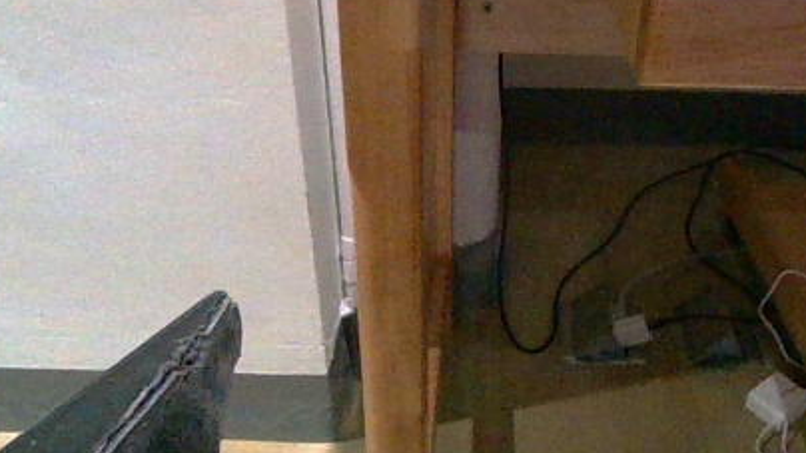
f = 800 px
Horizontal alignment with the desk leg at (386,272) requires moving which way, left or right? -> Should be left.
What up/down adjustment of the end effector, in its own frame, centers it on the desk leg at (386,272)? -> It's 203 millimetres down.
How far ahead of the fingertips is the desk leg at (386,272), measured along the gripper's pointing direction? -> 273 millimetres or so.
